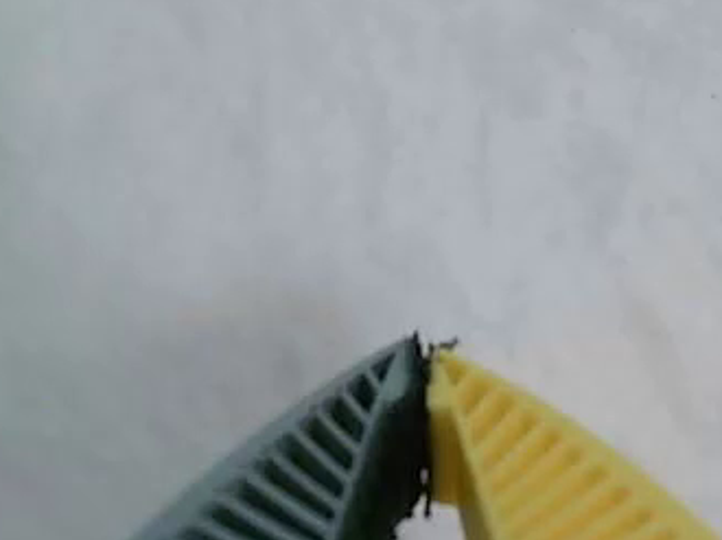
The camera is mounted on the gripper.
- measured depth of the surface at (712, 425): 13 centimetres
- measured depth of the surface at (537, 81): 14 centimetres
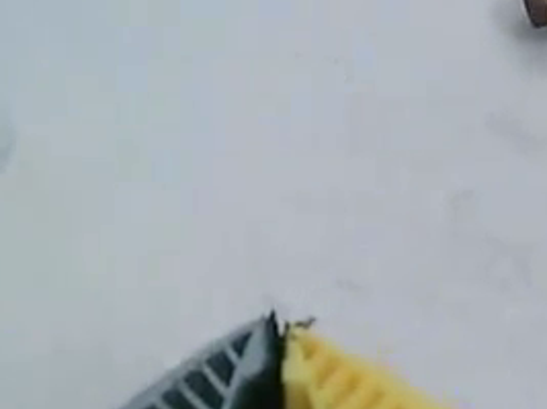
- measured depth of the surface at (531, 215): 24 centimetres
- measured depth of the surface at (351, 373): 12 centimetres
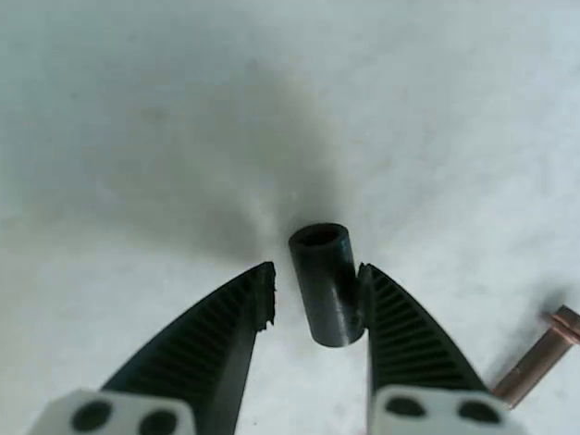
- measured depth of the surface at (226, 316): 10 centimetres
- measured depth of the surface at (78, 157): 11 centimetres
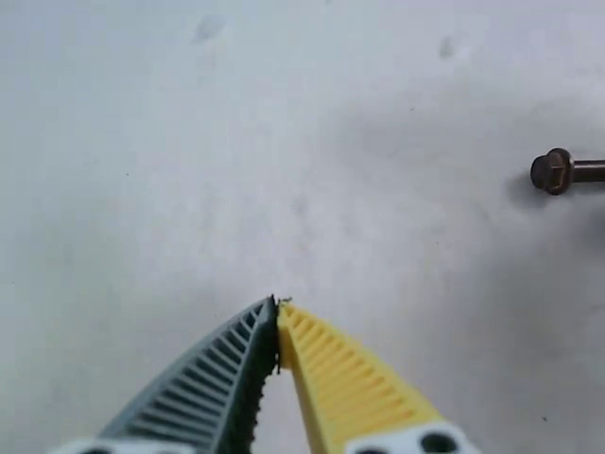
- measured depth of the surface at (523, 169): 19 centimetres
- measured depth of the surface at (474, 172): 19 centimetres
